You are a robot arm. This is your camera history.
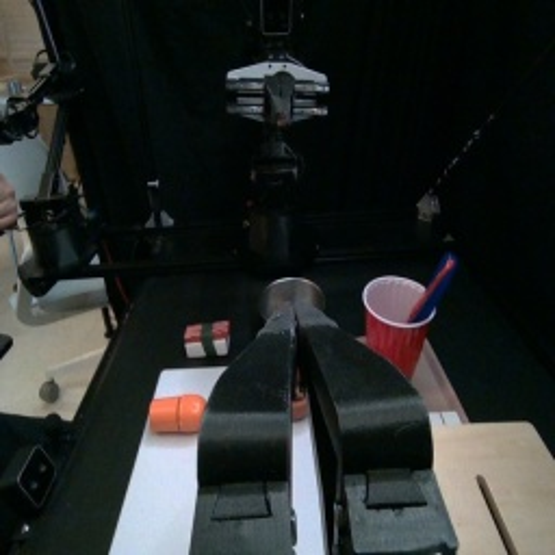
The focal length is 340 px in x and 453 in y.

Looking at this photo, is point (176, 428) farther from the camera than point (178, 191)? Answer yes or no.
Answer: no
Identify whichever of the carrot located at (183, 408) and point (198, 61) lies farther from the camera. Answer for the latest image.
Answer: point (198, 61)
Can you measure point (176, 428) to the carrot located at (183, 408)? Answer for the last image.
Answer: approximately 24 millimeters
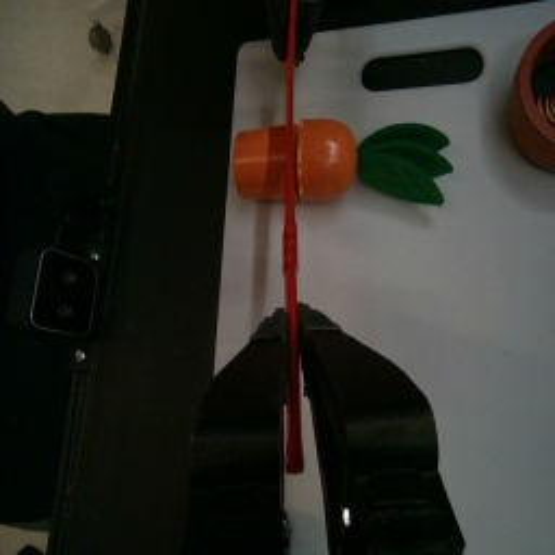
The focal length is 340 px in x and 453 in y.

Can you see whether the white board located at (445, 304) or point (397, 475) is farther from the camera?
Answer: the white board located at (445, 304)
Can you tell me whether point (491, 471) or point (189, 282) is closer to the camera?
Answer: point (491, 471)
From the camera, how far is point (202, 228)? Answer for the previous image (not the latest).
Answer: approximately 921 millimeters
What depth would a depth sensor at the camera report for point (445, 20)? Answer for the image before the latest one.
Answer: approximately 796 millimeters
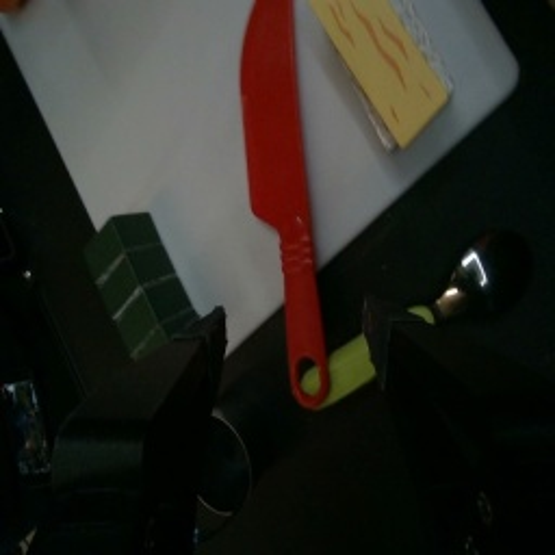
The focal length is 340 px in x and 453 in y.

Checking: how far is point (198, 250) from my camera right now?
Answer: approximately 235 millimeters
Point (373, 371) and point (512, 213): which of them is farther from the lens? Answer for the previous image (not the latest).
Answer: point (512, 213)
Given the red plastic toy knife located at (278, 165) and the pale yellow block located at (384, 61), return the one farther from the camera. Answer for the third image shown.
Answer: the red plastic toy knife
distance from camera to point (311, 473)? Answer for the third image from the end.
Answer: approximately 424 millimeters
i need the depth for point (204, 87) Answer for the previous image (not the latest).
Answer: approximately 283 millimeters
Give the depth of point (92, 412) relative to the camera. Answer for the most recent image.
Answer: approximately 78 millimeters
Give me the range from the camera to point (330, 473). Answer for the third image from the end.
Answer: approximately 103 millimeters
